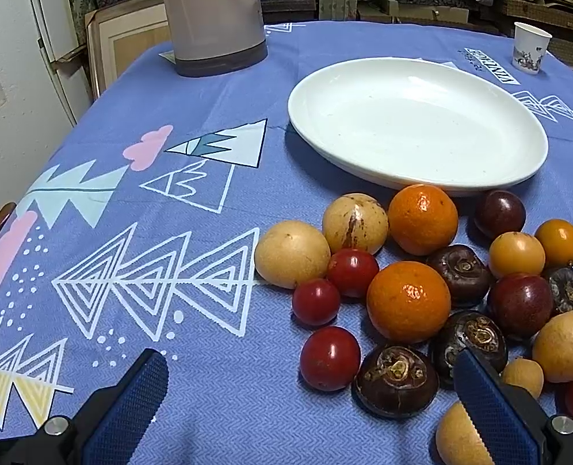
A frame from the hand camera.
Query: Give me the depth of point (435, 289).
Result: Point (435, 289) appears at a camera distance of 16.8 cm.
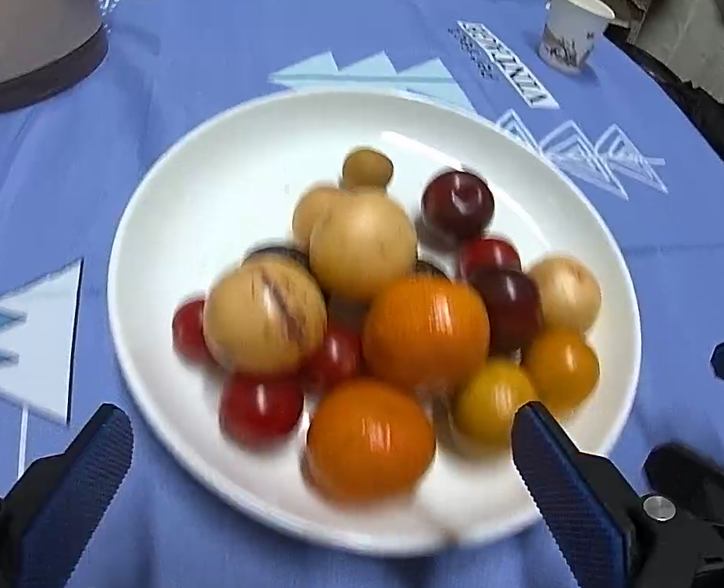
Query: Give me the depth of point (250, 550).
Result: Point (250, 550) appears at a camera distance of 16.5 cm.
